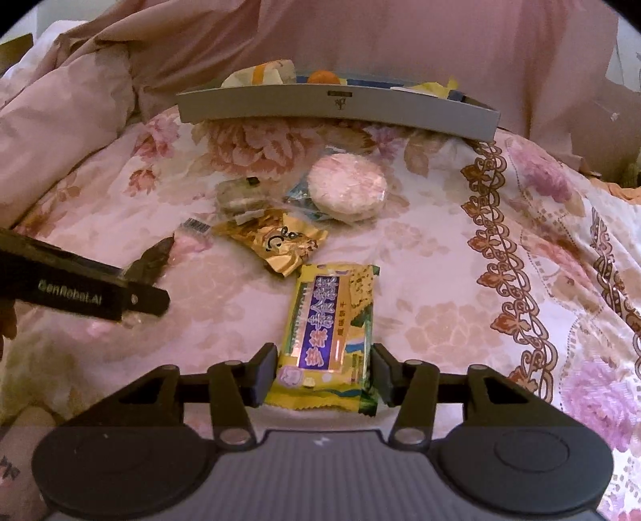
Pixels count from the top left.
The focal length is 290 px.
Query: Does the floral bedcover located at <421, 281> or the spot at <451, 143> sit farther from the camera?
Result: spot at <451, 143>
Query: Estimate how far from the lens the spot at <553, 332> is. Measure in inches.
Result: 6.7
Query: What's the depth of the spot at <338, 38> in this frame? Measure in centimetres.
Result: 41.9
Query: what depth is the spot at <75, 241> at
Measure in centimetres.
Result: 22.6
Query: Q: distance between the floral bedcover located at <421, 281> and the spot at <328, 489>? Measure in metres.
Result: 0.192
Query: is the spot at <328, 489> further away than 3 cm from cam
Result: Yep
